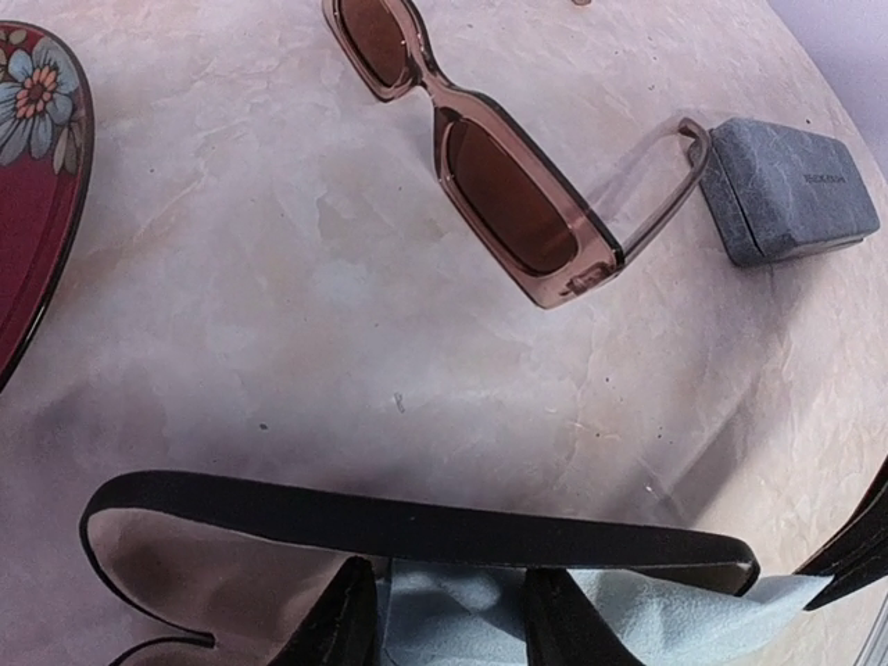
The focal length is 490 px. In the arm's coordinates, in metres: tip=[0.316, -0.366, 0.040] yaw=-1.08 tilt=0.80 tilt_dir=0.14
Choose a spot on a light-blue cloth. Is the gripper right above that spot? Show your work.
Light-blue cloth: pixel (448, 616)
Going straight down, the gripper lands at: (434, 567)
Gap right in the image ~ 0.004 m
Gap up in the image ~ -0.014 m
Image right, in the arm's axes = (cos(yaw), sin(yaw)) = (cos(-1.08), sin(-1.08)) = (0.471, -0.882)
Image up, in the arm's axes = (-sin(yaw), cos(yaw)) = (0.882, 0.471)
Move = gap right * image right + gap up * image up = 0.004 * (0.471, -0.882) + (-0.014) * (0.882, 0.471) = (-0.010, -0.010) m
New position = tip + move = (0.316, -0.366) + (-0.010, -0.010) = (0.306, -0.376) m
Distance to move = sqrt((-0.010)**2 + (-0.010)**2) = 0.014 m
Lined up (within 0.02 m)? 0.014 < 0.02, so yes
